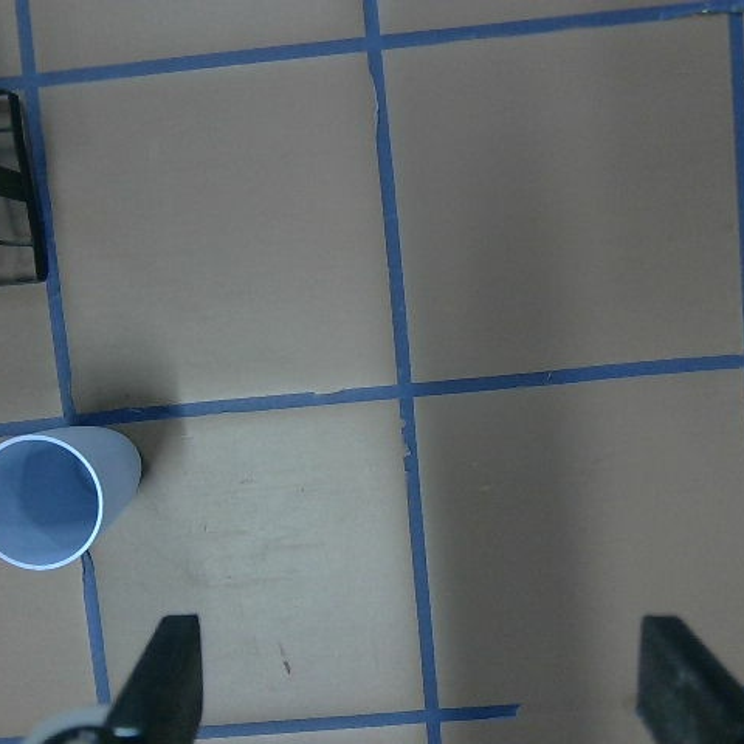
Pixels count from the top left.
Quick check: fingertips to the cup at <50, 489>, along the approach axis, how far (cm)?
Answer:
33.0
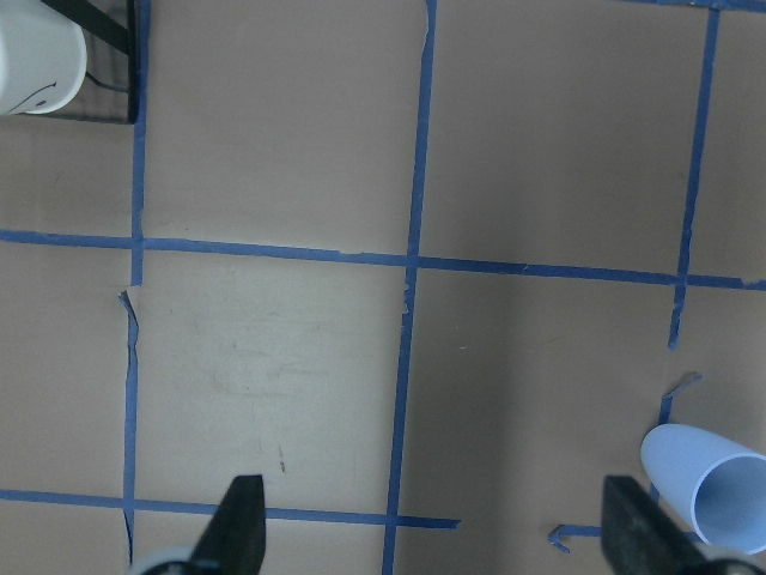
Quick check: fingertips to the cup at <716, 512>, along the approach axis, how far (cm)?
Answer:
28.2
